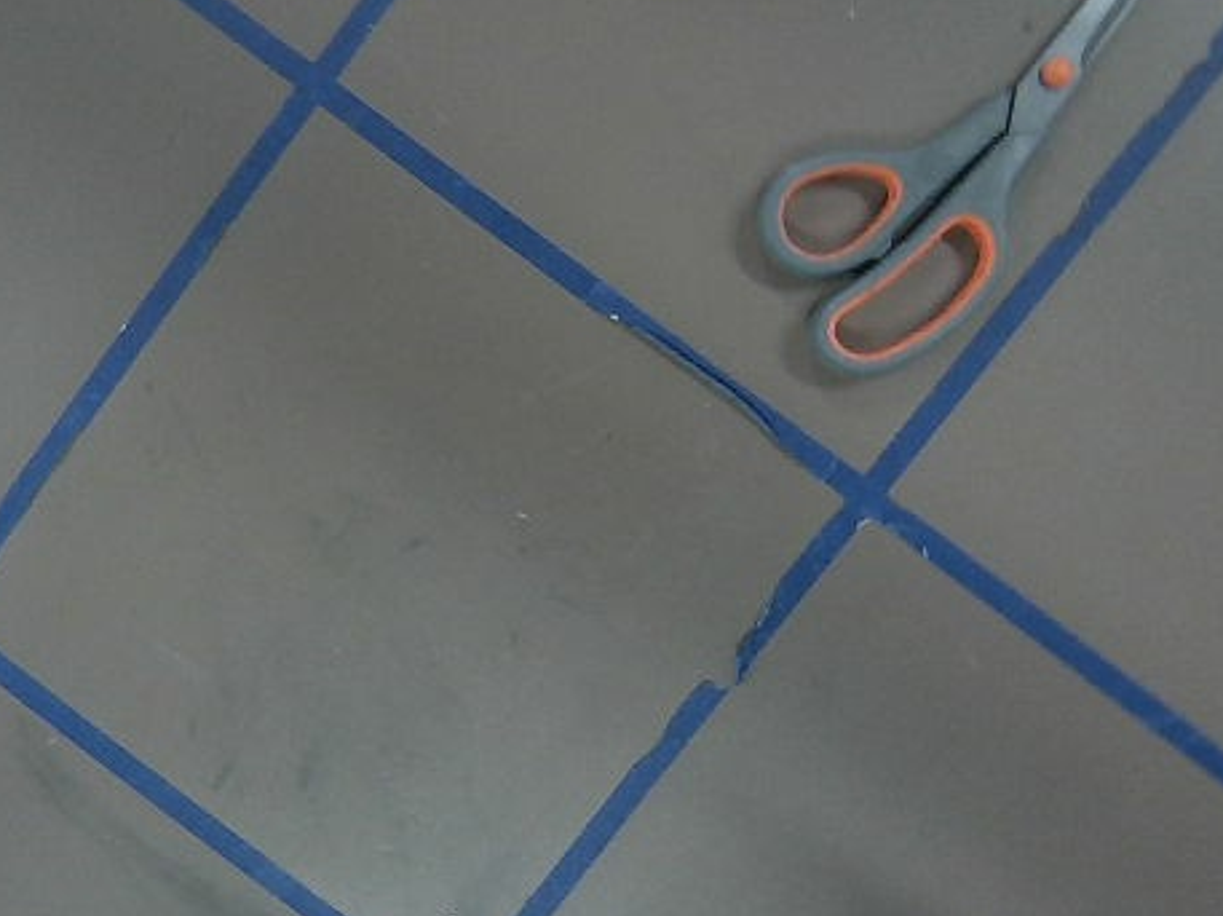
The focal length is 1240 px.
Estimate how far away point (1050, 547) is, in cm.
42.9
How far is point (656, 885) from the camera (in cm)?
44.7
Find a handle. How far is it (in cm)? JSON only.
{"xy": [975, 207], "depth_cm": 41.8}
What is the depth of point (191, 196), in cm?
44.0
